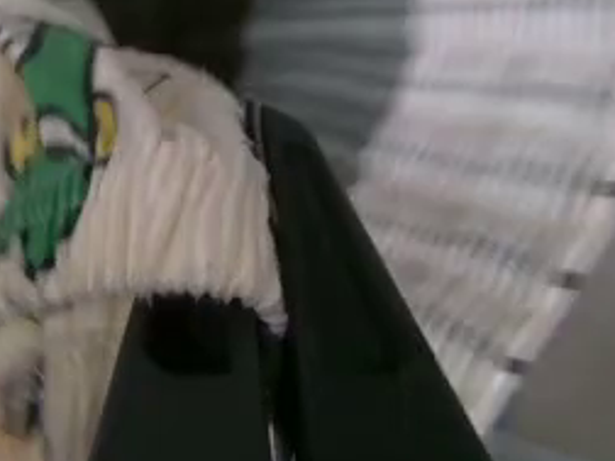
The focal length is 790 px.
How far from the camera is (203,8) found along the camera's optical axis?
566 mm

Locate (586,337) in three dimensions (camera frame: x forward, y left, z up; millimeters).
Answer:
(989, -317, -121)

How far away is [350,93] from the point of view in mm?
458

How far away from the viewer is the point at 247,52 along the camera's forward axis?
538 millimetres

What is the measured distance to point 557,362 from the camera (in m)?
1.004

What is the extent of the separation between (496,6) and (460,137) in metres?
0.066

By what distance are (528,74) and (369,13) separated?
0.117 m

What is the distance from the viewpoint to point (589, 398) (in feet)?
3.179

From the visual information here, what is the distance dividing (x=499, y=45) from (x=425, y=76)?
0.044m

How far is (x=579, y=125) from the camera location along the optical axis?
0.348m

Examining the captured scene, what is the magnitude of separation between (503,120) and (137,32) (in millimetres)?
328

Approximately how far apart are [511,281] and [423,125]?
105 millimetres

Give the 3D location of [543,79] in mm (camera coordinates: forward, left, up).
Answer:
(366, -103, 68)

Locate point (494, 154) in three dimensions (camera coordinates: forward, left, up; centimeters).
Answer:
(37.5, -8.3, 3.5)

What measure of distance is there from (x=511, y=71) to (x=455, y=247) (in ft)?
0.287

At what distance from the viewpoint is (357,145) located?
444mm

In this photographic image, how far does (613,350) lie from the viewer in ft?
3.166

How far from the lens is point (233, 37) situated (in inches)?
21.62
